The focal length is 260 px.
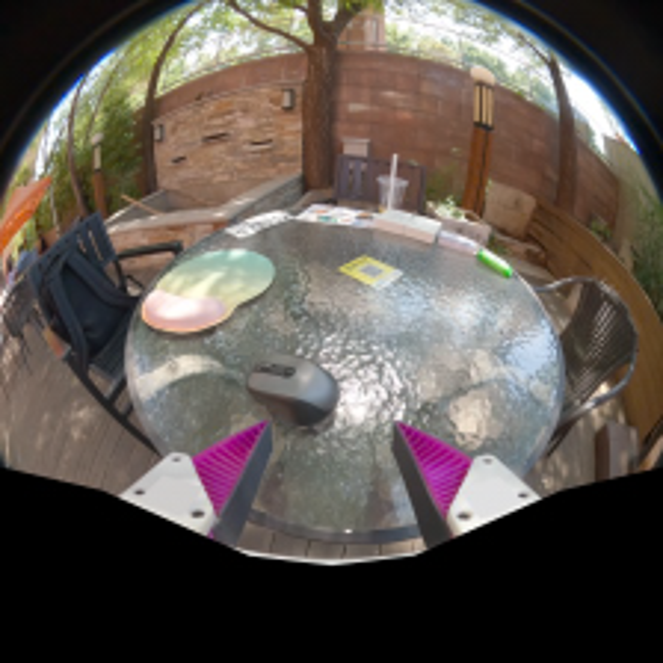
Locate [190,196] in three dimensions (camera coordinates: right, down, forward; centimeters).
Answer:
(-221.3, -210.0, 321.4)

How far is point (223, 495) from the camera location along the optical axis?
7.4cm

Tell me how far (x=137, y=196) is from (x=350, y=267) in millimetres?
4724

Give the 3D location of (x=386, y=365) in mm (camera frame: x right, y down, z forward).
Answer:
(61, 39, 287)

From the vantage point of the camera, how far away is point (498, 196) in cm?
257.9

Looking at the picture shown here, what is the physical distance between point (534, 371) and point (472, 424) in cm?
15.5

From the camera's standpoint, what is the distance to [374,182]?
119.6cm

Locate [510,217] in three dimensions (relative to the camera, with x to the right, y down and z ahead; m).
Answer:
(2.491, -1.577, 2.695)

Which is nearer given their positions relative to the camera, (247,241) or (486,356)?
(486,356)

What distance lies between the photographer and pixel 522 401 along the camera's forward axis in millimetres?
244

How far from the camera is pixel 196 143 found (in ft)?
8.576

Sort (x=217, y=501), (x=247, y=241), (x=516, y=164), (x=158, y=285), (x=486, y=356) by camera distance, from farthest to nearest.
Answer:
(x=516, y=164), (x=247, y=241), (x=158, y=285), (x=486, y=356), (x=217, y=501)

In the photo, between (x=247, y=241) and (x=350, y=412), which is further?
(x=247, y=241)

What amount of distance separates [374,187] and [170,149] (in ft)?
12.314

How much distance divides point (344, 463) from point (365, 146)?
342.7 centimetres

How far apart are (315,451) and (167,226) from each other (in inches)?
85.79

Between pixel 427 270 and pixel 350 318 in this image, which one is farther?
pixel 427 270

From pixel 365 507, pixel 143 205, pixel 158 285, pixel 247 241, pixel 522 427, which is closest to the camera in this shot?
pixel 365 507

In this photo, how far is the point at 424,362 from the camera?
0.958ft

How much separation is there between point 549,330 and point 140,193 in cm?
510.8

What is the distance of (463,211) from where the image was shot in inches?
71.21

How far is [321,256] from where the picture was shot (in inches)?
18.88

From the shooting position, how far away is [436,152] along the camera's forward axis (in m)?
2.571
